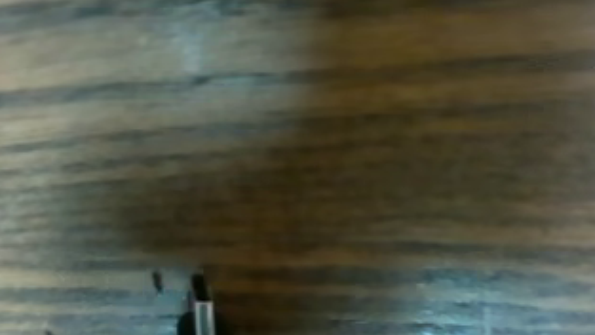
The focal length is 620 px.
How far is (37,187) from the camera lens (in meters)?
0.079

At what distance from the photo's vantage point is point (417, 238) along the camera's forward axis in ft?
0.256

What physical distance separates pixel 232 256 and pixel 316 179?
0.015m

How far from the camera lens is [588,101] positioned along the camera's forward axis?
0.071m

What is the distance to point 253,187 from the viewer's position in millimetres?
77

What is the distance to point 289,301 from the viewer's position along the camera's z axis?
83 mm

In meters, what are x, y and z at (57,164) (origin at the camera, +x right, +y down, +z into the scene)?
(-0.031, 0.000, 0.077)

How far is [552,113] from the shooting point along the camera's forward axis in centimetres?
7.1

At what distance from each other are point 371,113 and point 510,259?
1.01 inches

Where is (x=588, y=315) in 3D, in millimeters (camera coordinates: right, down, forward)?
(36, 19, 80)

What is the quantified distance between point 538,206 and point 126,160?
5.0 centimetres

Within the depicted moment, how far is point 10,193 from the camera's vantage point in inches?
3.13

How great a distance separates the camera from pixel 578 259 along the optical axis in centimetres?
7.8

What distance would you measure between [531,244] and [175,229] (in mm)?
44

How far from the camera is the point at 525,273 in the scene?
0.079 m

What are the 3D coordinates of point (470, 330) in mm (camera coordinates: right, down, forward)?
(23, 21, 83)

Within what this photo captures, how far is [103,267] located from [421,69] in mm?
49

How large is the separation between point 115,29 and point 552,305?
0.063 m
